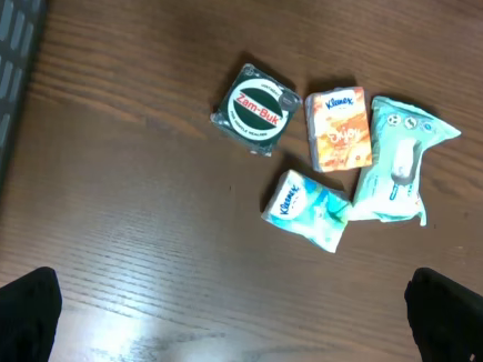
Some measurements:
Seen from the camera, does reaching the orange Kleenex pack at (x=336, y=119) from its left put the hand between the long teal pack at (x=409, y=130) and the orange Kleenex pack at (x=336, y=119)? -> No.
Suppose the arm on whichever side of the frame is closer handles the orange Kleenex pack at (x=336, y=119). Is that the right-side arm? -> Yes.
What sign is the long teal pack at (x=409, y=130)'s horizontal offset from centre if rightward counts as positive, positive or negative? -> Positive.
